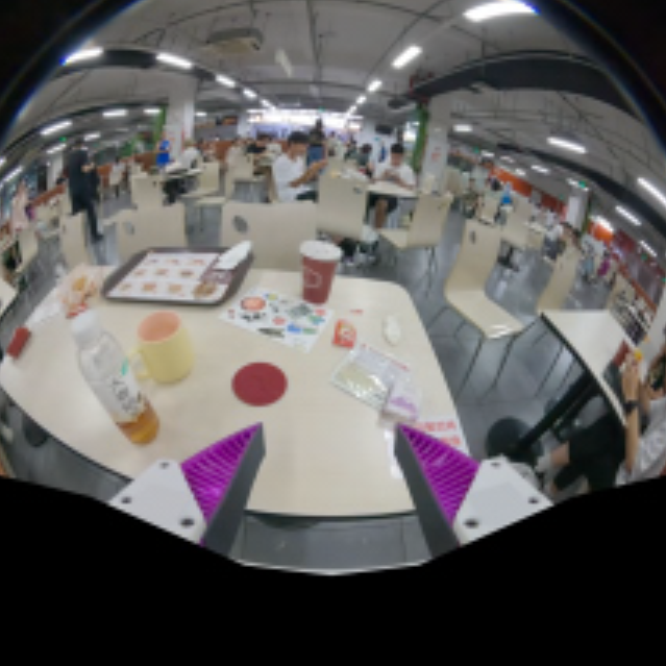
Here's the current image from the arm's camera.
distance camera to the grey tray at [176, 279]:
62.4 cm
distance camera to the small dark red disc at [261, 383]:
43.4 cm
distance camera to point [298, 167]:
239.0 cm
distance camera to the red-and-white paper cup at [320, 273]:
57.6 cm
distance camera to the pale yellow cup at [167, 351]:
36.6 cm
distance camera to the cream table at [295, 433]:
37.4 cm
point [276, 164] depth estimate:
234.5 cm
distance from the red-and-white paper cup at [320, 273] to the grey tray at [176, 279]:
38.6 cm
